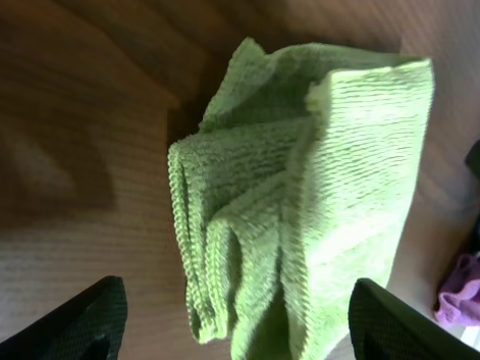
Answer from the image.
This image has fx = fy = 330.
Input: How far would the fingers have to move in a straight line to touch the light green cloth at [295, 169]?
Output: 4.7 cm away.
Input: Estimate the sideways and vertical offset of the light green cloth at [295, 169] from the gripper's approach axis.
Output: Move the gripper 2.2 cm right and 2.3 cm up.
